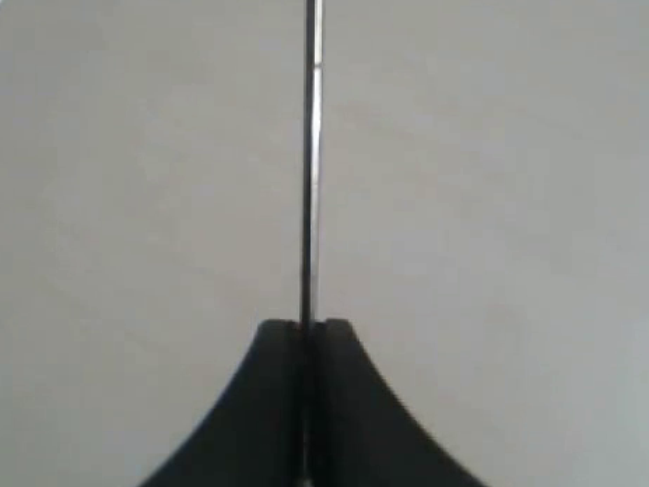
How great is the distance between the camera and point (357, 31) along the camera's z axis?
268 millimetres

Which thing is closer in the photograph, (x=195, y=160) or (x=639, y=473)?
(x=195, y=160)

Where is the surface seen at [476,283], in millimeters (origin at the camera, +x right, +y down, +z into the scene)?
(60, 15, 278)

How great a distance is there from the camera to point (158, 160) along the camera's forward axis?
0.873 ft

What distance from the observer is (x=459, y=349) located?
0.280 meters

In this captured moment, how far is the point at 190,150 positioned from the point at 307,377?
0.177 meters

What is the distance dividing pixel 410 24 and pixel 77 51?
13.1cm

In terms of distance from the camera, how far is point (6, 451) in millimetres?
270

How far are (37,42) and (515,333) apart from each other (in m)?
0.219

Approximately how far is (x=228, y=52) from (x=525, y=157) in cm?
12.5

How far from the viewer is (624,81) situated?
27.7 centimetres

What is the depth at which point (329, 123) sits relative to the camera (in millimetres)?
270

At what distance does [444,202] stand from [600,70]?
0.082 metres

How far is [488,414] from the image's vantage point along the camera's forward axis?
28.2 centimetres

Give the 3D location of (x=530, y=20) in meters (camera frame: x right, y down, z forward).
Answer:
(0.082, -0.089, 0.273)

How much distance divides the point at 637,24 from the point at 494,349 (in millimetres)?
142

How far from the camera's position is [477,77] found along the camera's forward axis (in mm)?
273

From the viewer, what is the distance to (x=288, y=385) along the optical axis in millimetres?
95

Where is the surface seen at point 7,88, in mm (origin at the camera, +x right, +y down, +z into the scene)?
(-122, -60, 260)

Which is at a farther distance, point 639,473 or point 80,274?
point 639,473

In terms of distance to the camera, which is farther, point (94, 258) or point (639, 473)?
point (639, 473)
